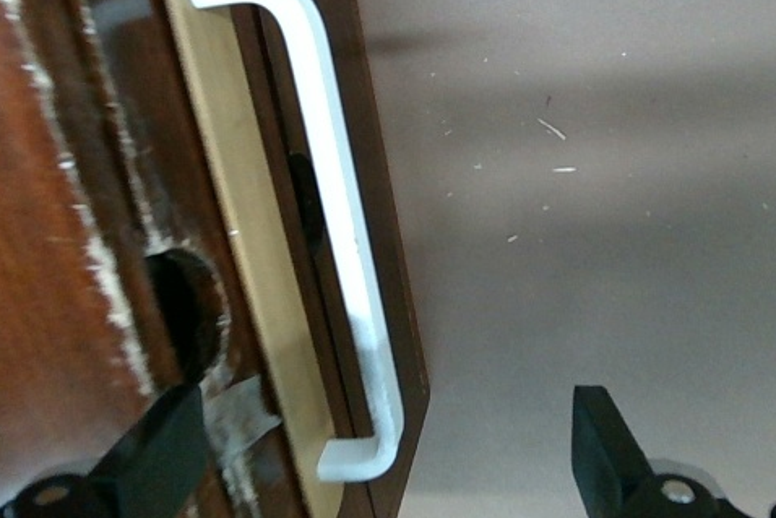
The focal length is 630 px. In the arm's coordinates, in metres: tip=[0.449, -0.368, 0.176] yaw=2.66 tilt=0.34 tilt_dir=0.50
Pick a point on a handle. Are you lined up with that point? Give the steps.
Handle: pixel (349, 458)
Going straight down, the gripper lands at: (473, 166)
Error right in the picture ≈ -0.020 m
Error up in the picture ≈ -0.043 m
Picture right, in the arm's axes = (cos(yaw), sin(yaw)) = (cos(2.66), sin(2.66)) = (-0.886, 0.463)
Picture up, in the arm's axes = (-sin(yaw), cos(yaw)) = (-0.463, -0.886)
Move = error right × picture right + error up × picture up = -0.020 × (-0.886, 0.463) + (-0.043) × (-0.463, -0.886) = (0.038, 0.029) m
Goal = tip + move = (0.449, -0.368) + (0.038, 0.029) = (0.487, -0.339) m
Length of the move = √(0.038² + 0.029²) = 0.048 m
Lined up (within 0.02 m)? 0.048 ≥ 0.02, so no
